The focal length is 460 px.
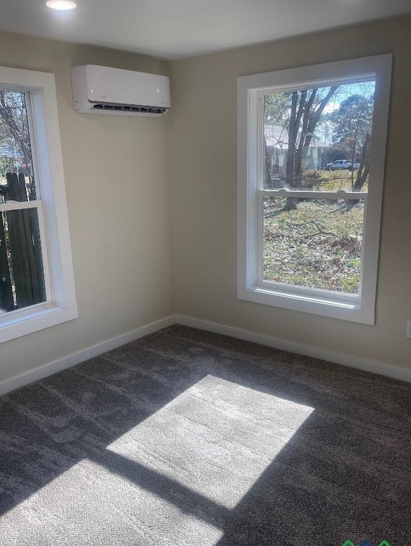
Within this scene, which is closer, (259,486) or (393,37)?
(259,486)

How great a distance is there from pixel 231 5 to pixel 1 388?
8.85ft

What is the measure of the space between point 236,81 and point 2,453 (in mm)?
2947

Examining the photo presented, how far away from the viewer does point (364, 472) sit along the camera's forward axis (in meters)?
2.29

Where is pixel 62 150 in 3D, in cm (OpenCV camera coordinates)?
(-100, -85, 320)

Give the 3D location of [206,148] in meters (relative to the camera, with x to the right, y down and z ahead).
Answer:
(0.01, -1.02, 3.78)

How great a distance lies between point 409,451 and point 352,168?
6.00 feet

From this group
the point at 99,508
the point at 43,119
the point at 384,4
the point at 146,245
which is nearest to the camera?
the point at 99,508

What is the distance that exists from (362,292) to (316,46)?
168 cm

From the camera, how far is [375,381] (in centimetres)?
317

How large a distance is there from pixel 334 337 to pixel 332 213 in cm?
91

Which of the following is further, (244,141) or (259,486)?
(244,141)

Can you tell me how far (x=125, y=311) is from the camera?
387 cm

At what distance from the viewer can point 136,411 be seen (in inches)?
113

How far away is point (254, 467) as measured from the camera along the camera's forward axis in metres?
2.34

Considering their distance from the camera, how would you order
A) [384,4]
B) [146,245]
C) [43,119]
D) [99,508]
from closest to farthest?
[99,508] < [384,4] < [43,119] < [146,245]

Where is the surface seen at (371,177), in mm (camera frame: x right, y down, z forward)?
(1078, -623, 3040)

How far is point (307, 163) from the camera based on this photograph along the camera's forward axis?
3.42 meters

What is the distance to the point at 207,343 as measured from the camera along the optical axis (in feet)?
12.7

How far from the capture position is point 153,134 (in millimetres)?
3868

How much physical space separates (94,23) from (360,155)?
188cm

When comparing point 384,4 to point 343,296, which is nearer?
point 384,4

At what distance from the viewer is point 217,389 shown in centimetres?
312
